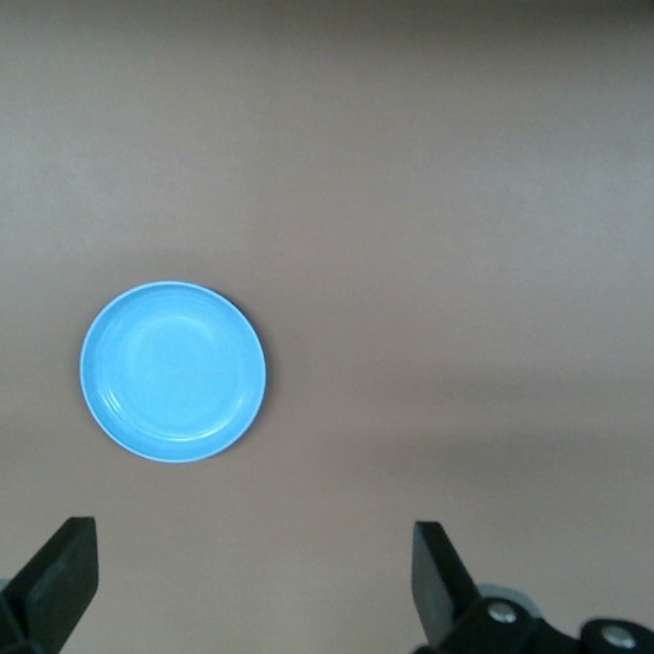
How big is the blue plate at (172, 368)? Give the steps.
Actual size ~ 19.8 cm
Edges: (81, 372), (264, 372)
Size in the image = 264 - 81 = 183 px
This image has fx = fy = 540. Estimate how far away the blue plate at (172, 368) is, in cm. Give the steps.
Distance from the camera = focal length * actual size / size in the image = 540 * 19.8 / 183 = 58.4 cm
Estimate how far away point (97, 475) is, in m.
0.611
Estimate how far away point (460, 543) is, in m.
0.620
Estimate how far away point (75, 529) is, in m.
0.138
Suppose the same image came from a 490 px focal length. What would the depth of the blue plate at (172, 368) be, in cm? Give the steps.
Distance from the camera = focal length * actual size / size in the image = 490 * 19.8 / 183 = 53.0 cm
